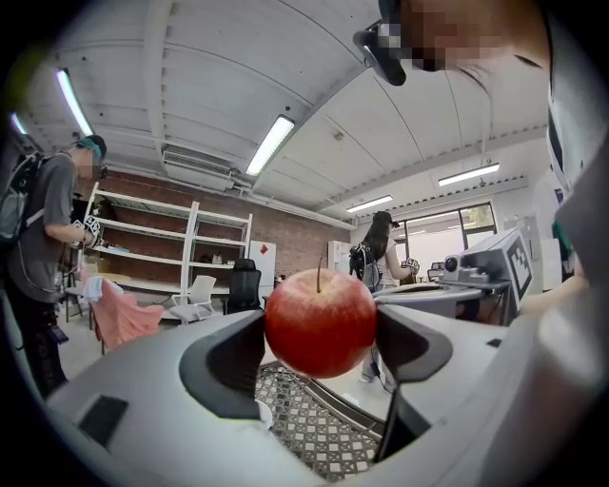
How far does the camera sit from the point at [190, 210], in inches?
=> Looks like 63.5 in.
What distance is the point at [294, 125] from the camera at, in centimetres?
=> Maybe 111.4 cm.
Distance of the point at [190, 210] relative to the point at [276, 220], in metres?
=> ~1.754 m
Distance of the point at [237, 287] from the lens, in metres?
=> About 1.699 m from the camera.
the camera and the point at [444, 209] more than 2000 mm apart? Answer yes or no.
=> yes
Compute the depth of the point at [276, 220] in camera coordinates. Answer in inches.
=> About 123.4 in from the camera.
